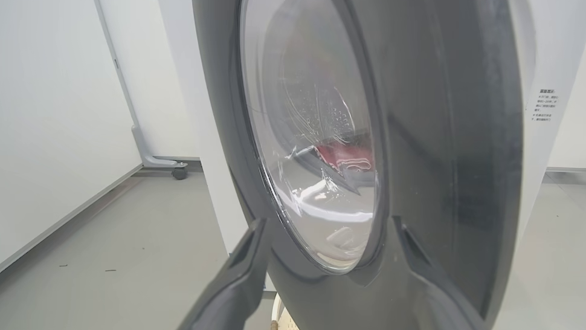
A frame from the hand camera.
[request] What depth would a depth sensor at the camera report for pixel (82,12)?
[reply] 102.5 cm.
[request] Along the viewing direction, how far away is pixel (264,315)?
[reply] 64.0 cm.
[request] camera to pixel (397,151) longer than camera to pixel (124,133)? (Y/N)
[reply] N.
[request] Is the separation between pixel (182,211) and the camera under 50 cm? (Y/N)
[reply] N.
[request] Which one is closer up, pixel (0,52) or pixel (82,230)?
[reply] Pixel (0,52).
[request] Distance, pixel (264,315) to pixel (182,211)?
[reply] 59.0 cm.
